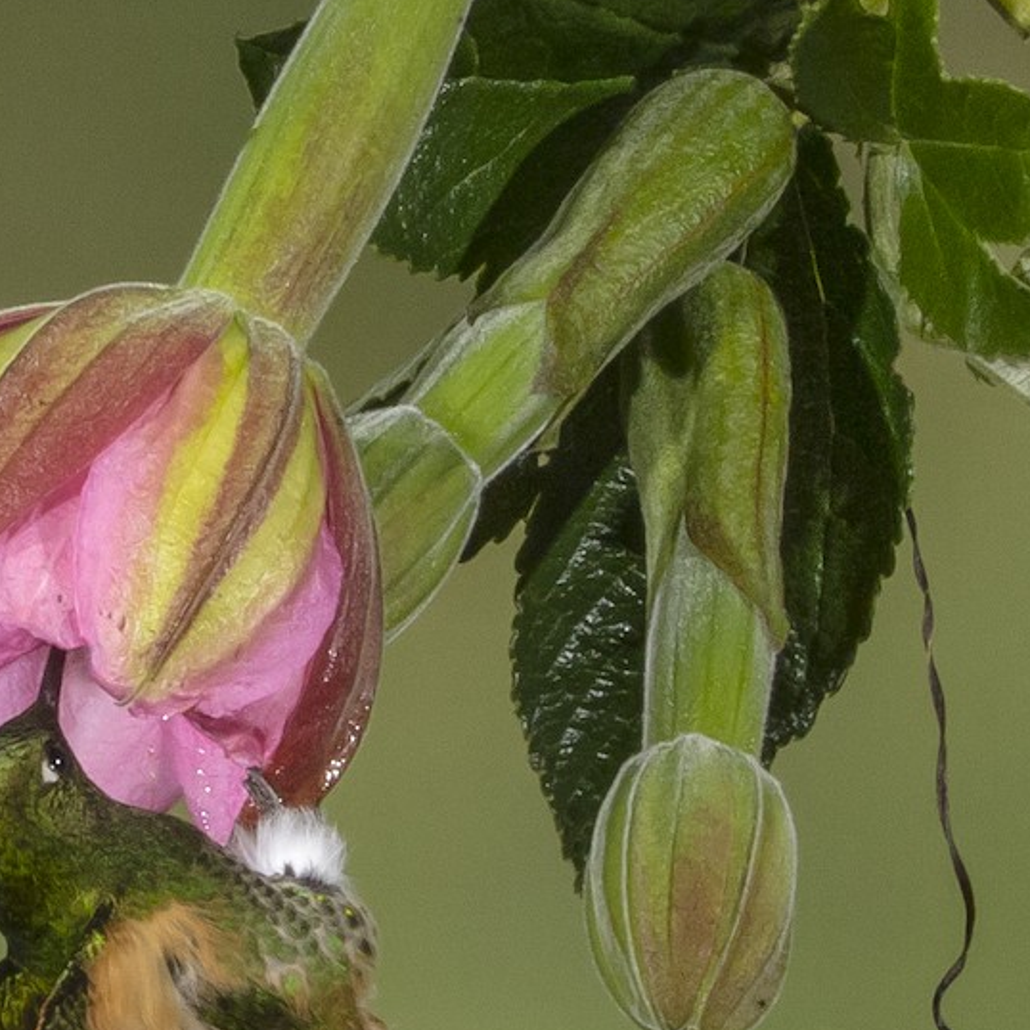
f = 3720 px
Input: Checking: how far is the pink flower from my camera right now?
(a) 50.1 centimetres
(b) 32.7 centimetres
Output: (b)
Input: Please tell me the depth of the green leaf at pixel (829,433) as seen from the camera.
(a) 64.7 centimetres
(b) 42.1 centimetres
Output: (b)
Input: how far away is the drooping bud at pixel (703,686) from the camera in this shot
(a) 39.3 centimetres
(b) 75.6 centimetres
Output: (a)
